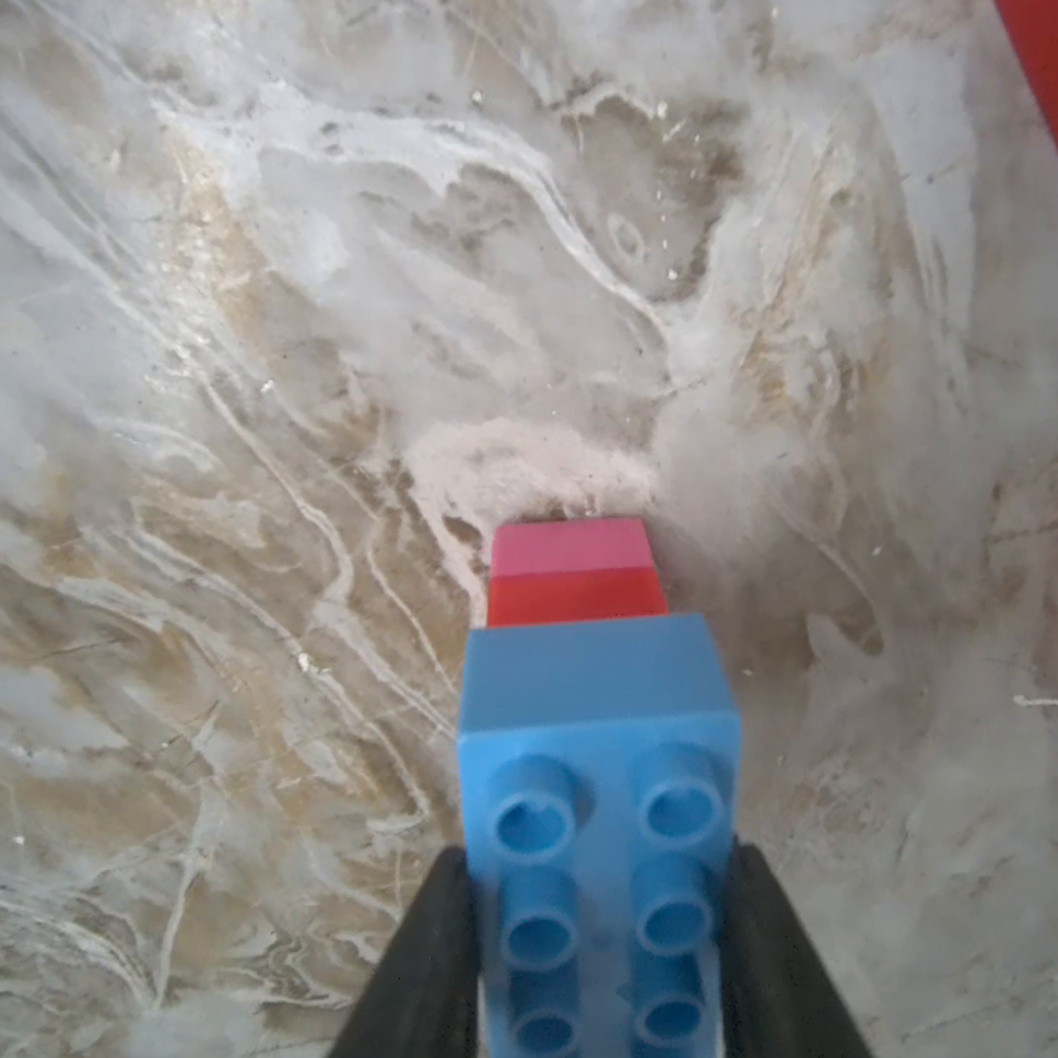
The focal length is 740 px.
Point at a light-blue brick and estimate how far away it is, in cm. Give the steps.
Location: (600, 729)
Edges: (474, 880), (726, 865)
Size in the image = sqrt((726 - 474)^2 + (880 - 865)^2) = 252 px
True size: about 3.0 cm
Distance from the camera = focal length * true size / size in the image = 740 * 3.0 / 252 = 8.8 cm
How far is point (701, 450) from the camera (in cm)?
15.4
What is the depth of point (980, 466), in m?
0.159
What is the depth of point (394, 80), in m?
0.125
